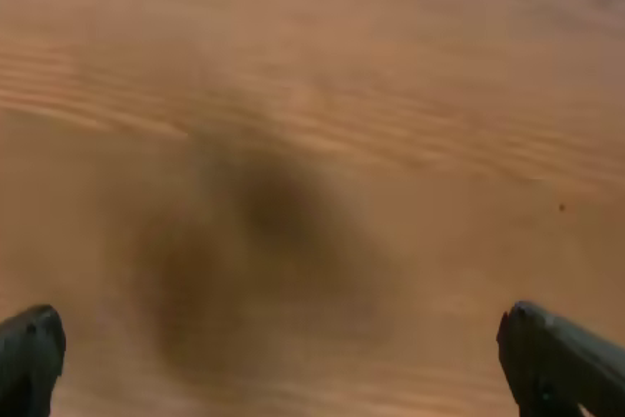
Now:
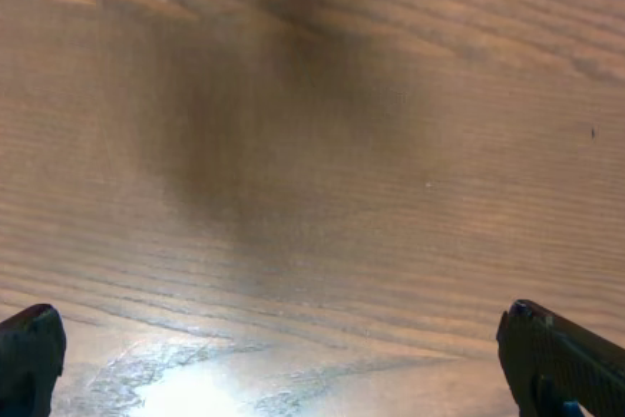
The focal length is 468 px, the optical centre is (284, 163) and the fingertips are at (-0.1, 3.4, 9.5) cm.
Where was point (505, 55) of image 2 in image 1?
[445, 165]
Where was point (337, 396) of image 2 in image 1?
out of view
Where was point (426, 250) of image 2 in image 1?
[402, 329]
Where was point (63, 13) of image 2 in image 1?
[82, 135]
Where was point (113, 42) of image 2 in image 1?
[121, 156]
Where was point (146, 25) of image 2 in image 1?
[149, 144]
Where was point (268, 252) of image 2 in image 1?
[251, 333]
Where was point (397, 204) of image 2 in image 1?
[369, 286]
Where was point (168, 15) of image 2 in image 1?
[166, 136]
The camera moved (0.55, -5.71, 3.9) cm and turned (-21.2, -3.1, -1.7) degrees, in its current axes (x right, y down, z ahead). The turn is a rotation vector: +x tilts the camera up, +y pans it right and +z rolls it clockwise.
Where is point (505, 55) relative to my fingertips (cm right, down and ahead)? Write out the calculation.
In image 1: (445, 165)
Lens distortion: small
Without the rotation = (445, 165) rotated by (21.2, 3.1, 1.7) degrees = (489, -12)
Parallax in y = -12 - 55 = -67 px
Pixels from centre = -12 - 163 = -175 px
Depth = (focal length * move down - pixels from centre * move ahead) / parallax = (468 * (-5.71) - (-175) * 3.9) / (-67) = (-2672.28 - (-682.5)) / (-67) = -1989.78 / (-67) = 29.7 cm
Right of the camera = (x - centre x) * depth / focal length = (505 - 284) * 29.7 / 468 = 14.0 cm
Down from the camera = (y - centre y) * depth / focal length = (55 - 163) * 29.7 / 468 = -6.9 cm
From the fingertips = (right, down, depth) - fingertips = (14.0, -6.9, 29.7) - (-0.1, 3.4, 9.5) = (14.1, -10.3, 20.2) cm
Would closing now pinch that exact spot? no
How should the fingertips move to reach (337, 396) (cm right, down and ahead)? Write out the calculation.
In image 1: out of view, so can't triangulate
Estimated depth ~ 25.6 cm
Right of the camera ~ 2.9 cm
Down from the camera ~ 12.9 cm
From the fingertips = (right, down, depth) - fingertips = (2.9, 12.9, 25.6) - (-0.1, 3.4, 9.5) = (3.0, 9.5, 16.1) cm
Would closing now pinch that exact spot? no
